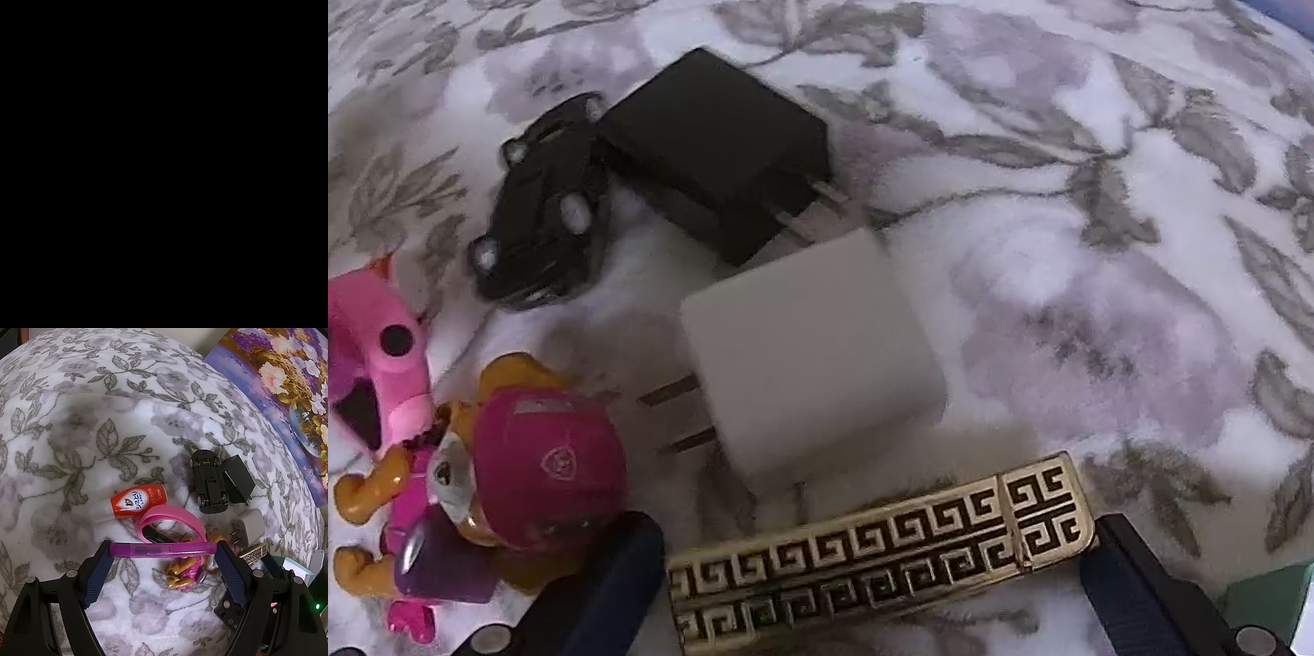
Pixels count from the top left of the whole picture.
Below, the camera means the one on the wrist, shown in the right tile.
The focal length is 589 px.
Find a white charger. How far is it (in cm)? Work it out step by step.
Location: (816, 359)
Edge pixels: (707, 406), (917, 314)
Apparent span = sqrt((917 - 707)**2 + (406 - 314)**2) = 229 px
True span ~ 4.2 cm
Distance = focal length * true span / apparent span = 589 * 4.2 / 229 = 10.8 cm
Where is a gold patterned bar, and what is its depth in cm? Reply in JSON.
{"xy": [882, 555], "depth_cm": 10.0}
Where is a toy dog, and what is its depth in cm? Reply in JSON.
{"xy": [500, 484], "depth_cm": 8.5}
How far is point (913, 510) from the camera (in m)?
0.104
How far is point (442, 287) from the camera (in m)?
0.148
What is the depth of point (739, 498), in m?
0.119
